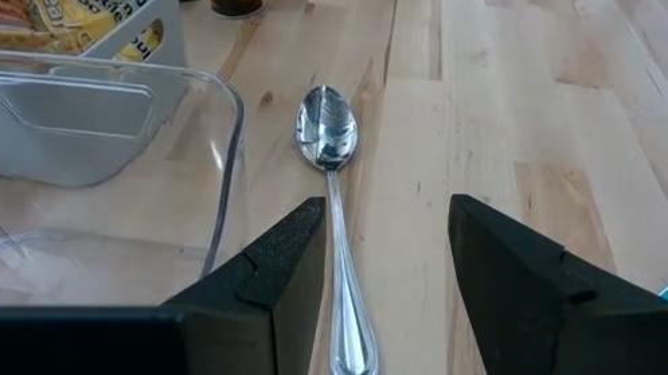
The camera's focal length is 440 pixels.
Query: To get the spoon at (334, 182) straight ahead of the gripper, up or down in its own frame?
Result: Down.
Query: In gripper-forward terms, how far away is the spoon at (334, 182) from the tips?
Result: Approximately 0.136 m.
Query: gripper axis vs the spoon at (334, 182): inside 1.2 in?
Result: no
